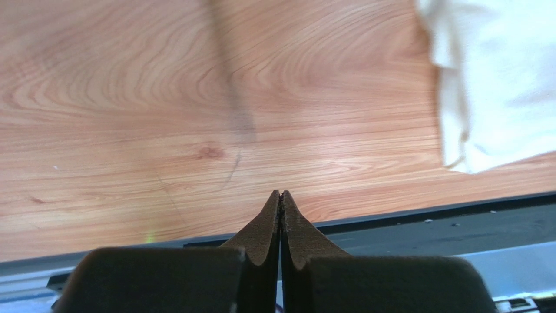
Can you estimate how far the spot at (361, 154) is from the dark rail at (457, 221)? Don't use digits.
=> nineteen centimetres
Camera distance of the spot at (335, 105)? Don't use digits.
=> sixteen centimetres
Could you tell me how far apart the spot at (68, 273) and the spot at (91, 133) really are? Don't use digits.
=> twenty-three centimetres
